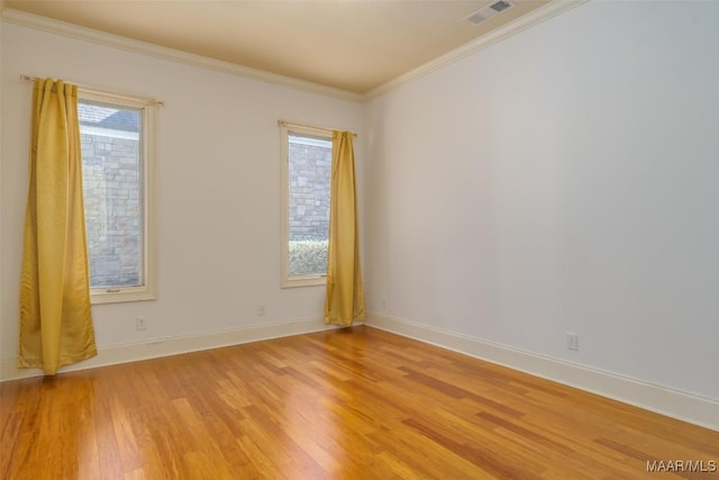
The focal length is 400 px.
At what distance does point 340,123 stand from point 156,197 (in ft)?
7.85

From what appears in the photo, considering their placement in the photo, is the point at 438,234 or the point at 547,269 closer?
the point at 547,269

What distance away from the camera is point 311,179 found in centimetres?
500

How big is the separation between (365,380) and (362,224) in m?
2.51

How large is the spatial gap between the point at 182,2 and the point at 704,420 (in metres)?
4.57

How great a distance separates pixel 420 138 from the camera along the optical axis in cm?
450

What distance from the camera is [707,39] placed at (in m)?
2.44

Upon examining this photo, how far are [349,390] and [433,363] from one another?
3.20ft

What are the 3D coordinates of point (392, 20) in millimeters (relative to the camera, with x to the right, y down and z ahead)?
(280, -1853, 3424)

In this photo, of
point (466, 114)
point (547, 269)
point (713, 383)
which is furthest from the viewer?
point (466, 114)

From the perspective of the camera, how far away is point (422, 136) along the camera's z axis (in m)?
4.47

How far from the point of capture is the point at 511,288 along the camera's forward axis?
353 centimetres

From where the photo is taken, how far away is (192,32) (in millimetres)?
3600

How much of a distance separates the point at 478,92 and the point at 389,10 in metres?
1.16

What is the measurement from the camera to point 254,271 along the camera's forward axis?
448 centimetres

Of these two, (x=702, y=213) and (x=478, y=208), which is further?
(x=478, y=208)

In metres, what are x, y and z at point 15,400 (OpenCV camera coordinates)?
(-2.40, 1.12, 2.82)

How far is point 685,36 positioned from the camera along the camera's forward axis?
8.28 feet

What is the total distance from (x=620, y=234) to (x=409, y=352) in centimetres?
212

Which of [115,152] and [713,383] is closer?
[713,383]

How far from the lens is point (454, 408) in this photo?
2.68 m

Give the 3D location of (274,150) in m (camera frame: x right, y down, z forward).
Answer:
(-0.97, -1.03, 4.64)

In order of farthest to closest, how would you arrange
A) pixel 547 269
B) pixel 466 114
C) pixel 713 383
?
pixel 466 114, pixel 547 269, pixel 713 383
